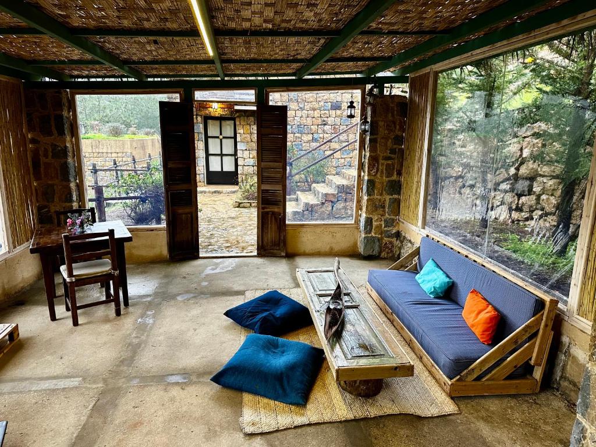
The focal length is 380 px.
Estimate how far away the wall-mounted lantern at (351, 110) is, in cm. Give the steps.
Edges: (351, 100), (350, 118)
Actual size ≈ 27.8 cm
Apparent size = √((351 − 350)² + (118 − 100)²) = 18 px
Distance from the camera = focal length × actual size / apparent size = 380 × 27.8 / 18 = 586.9 cm
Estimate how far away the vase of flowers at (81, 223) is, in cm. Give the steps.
Edges: (66, 224), (93, 224)
Actual size ≈ 30.8 cm
Apparent size = 93 − 66 = 27 px
Distance from the camera = focal length × actual size / apparent size = 380 × 30.8 / 27 = 433.5 cm
